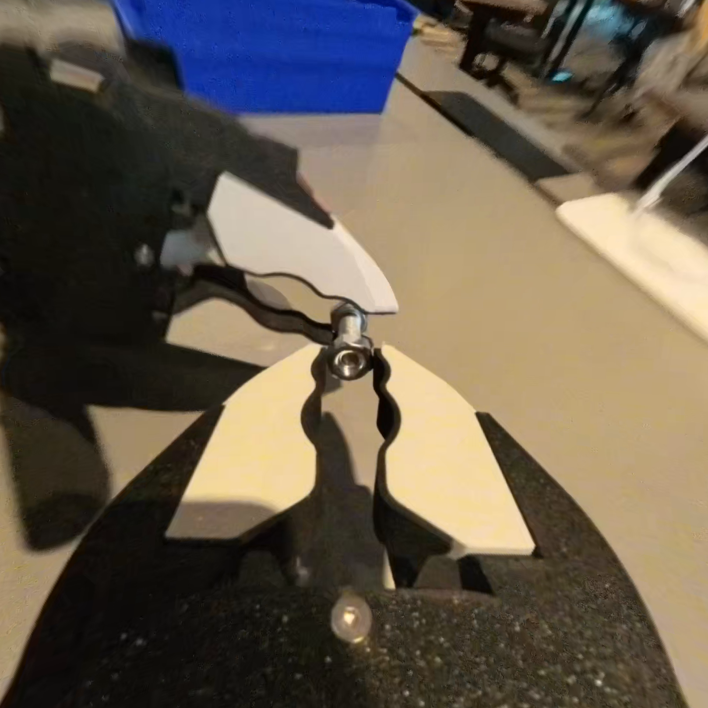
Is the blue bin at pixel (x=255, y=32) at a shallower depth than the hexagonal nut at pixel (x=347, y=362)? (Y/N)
N
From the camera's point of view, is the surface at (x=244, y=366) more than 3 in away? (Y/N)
Y
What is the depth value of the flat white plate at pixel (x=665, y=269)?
approx. 0.377 m
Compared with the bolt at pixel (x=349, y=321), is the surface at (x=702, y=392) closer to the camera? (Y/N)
N
